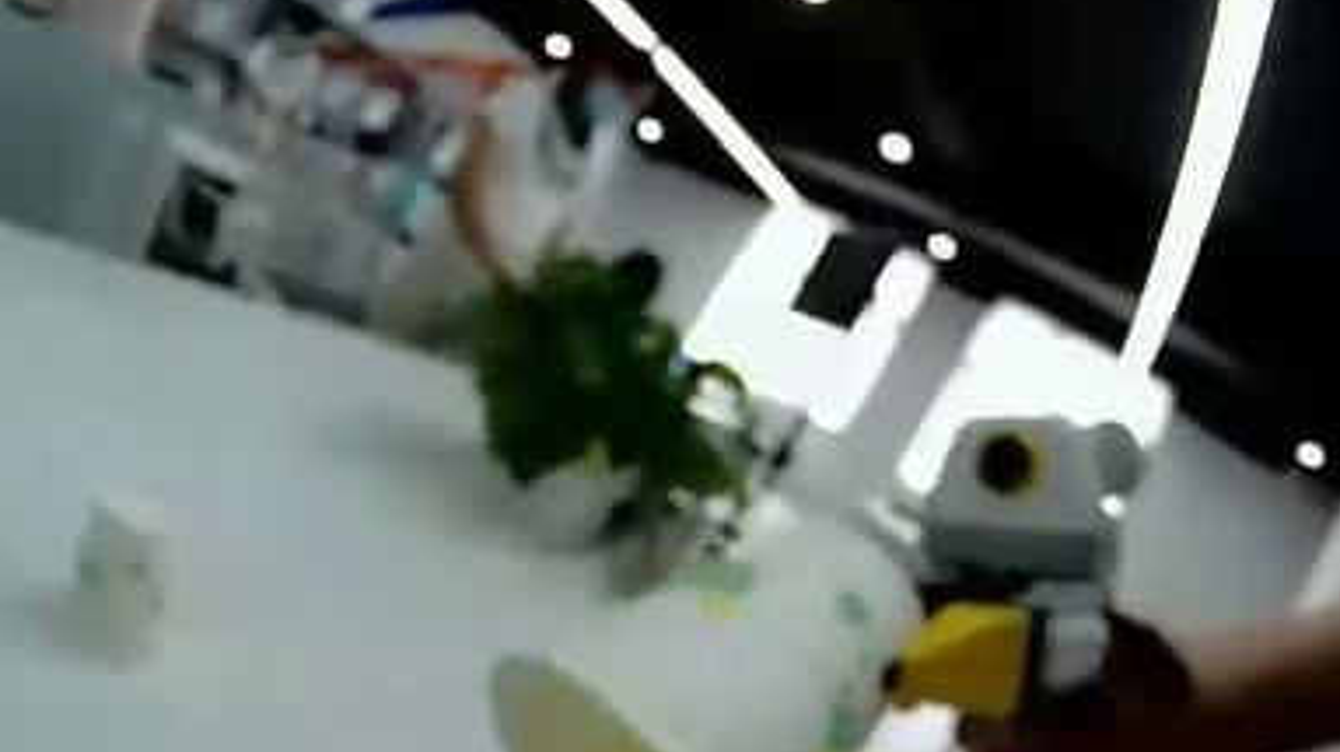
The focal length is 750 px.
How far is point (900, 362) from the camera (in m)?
5.172
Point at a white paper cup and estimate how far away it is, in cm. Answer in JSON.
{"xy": [729, 676], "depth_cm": 12.2}
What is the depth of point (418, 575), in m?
0.581
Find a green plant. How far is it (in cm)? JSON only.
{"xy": [582, 372], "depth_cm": 72.6}
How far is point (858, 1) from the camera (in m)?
3.122
